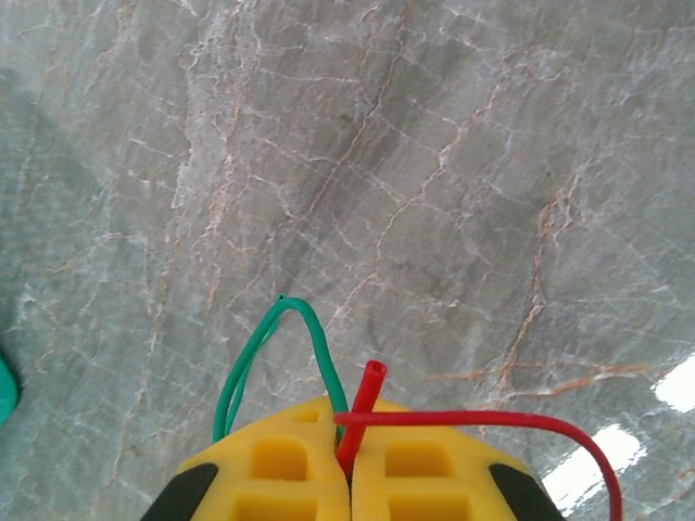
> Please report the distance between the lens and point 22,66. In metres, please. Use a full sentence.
The depth of point 22,66 is 0.217 m.
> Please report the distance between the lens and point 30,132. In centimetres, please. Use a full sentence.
The estimated depth of point 30,132 from the camera is 21.7 cm.
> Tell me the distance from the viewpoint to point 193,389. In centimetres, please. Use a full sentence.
The camera is separated from point 193,389 by 19.1 cm.
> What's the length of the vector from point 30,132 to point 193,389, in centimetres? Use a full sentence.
From point 30,132 to point 193,389 it is 15.8 cm.
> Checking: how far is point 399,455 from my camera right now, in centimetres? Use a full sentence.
The z-distance from the camera to point 399,455 is 7.1 cm.
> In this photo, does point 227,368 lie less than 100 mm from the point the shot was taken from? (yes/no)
No.
